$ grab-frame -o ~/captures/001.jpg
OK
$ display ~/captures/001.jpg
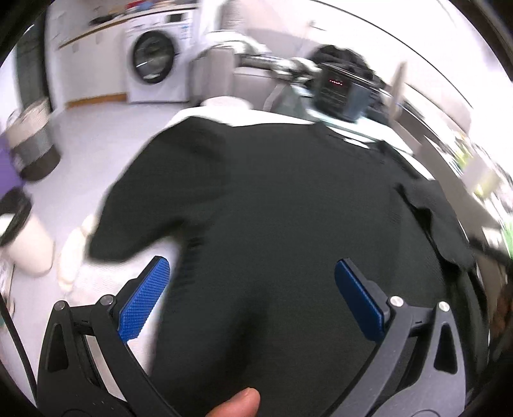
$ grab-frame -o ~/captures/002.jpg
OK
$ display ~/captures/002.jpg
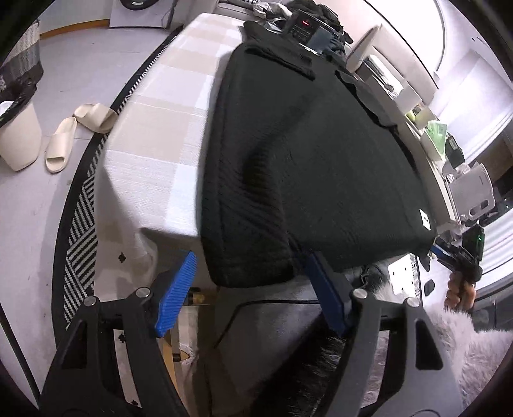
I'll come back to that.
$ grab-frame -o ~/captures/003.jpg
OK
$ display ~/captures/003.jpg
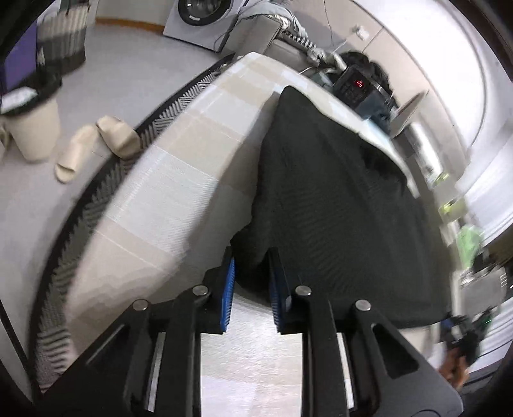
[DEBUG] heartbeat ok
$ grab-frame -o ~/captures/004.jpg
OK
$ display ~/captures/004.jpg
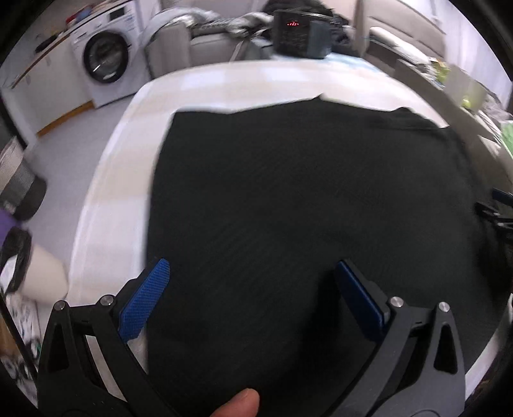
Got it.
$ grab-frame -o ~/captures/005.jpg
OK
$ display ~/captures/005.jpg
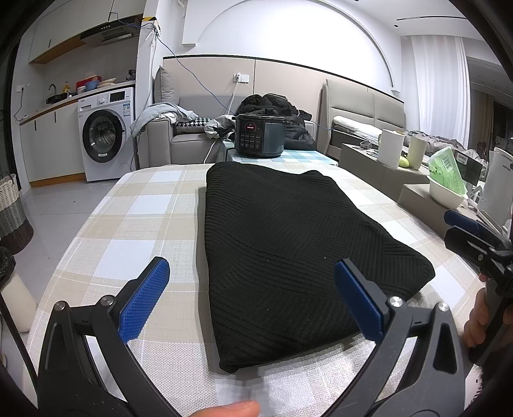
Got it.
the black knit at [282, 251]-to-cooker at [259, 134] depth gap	78.9 cm.
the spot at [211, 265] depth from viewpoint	22.7 cm.
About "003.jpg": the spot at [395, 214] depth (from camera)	27.5 cm.
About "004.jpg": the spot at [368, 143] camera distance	19.4 cm.
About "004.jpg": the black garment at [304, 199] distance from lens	15.9 cm.
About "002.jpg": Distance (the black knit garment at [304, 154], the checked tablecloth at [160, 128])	15.5 cm.
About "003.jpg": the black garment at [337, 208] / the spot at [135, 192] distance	19.7 cm.
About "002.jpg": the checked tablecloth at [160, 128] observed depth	15.4 cm.
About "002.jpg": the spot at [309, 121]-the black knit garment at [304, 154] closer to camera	The black knit garment at [304, 154].
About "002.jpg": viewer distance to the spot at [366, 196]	23.9 cm.
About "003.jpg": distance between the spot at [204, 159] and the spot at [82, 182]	62.7 cm.
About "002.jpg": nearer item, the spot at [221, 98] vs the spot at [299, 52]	The spot at [221, 98].
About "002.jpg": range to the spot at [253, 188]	15.8 cm.
